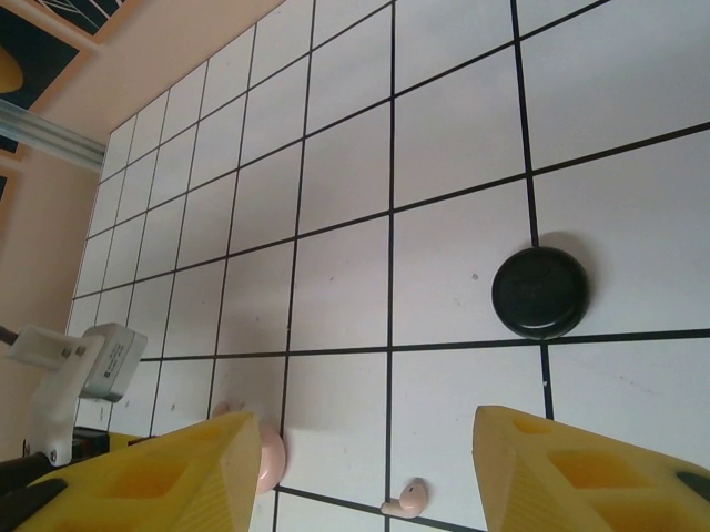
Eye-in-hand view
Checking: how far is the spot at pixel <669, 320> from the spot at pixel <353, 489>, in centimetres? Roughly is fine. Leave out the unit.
21
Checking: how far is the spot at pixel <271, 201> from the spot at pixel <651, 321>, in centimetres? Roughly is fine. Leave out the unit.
32
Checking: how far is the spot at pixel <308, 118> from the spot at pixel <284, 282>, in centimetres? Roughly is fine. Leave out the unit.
16
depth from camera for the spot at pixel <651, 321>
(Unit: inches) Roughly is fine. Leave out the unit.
8
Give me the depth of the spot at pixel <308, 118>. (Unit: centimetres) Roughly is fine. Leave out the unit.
41
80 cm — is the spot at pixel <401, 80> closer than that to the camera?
Yes
